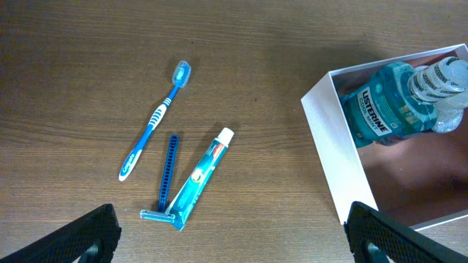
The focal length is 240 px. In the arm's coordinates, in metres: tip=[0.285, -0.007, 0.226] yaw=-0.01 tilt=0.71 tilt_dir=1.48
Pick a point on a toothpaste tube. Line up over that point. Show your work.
Toothpaste tube: pixel (180, 207)
Spot straight below the gripper: (221, 199)
Error right in the image ≈ -0.053 m
Error up in the image ≈ -0.011 m
Image right, in the arm's axes = (cos(yaw), sin(yaw)) = (cos(-0.01), sin(-0.01)) = (1.000, -0.010)
Image up, in the arm's axes = (-sin(yaw), cos(yaw)) = (0.010, 1.000)
Move = error right × image right + error up × image up = -0.053 × (1.000, -0.010) + (-0.011) × (0.010, 1.000) = (-0.053, -0.010) m
Target = tip + move = (0.285, -0.007) + (-0.053, -0.010) = (0.232, -0.017) m
Distance to move = √((-0.053)² + (-0.010)²) = 0.054 m
Already lined up (within 0.02 m)? 0.054 ≥ 0.02, so no
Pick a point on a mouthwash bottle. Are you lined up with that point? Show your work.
Mouthwash bottle: pixel (389, 109)
Spot straight below the gripper: (221, 199)
Error right in the image ≈ 0.166 m
Error up in the image ≈ 0.091 m
Image right, in the arm's axes = (cos(yaw), sin(yaw)) = (cos(-0.01), sin(-0.01)) = (1.000, -0.010)
Image up, in the arm's axes = (-sin(yaw), cos(yaw)) = (0.010, 1.000)
Move = error right × image right + error up × image up = 0.166 × (1.000, -0.010) + 0.091 × (0.010, 1.000) = (0.167, 0.089) m
Target = tip + move = (0.285, -0.007) + (0.167, 0.089) = (0.452, 0.082) m
Distance to move = √(0.167² + 0.089²) = 0.189 m
Lined up (within 0.02 m)? 0.189 ≥ 0.02, so no
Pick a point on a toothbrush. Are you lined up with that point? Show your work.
Toothbrush: pixel (183, 71)
Spot straight below the gripper: (221, 199)
Error right in the image ≈ -0.059 m
Error up in the image ≈ 0.175 m
Image right, in the arm's axes = (cos(yaw), sin(yaw)) = (cos(-0.01), sin(-0.01)) = (1.000, -0.010)
Image up, in the arm's axes = (-sin(yaw), cos(yaw)) = (0.010, 1.000)
Move = error right × image right + error up × image up = -0.059 × (1.000, -0.010) + 0.175 × (0.010, 1.000) = (-0.057, 0.176) m
Target = tip + move = (0.285, -0.007) + (-0.057, 0.176) = (0.228, 0.169) m
Distance to move = √((-0.057)² + 0.176²) = 0.185 m
Lined up (within 0.02 m)? 0.185 ≥ 0.02, so no
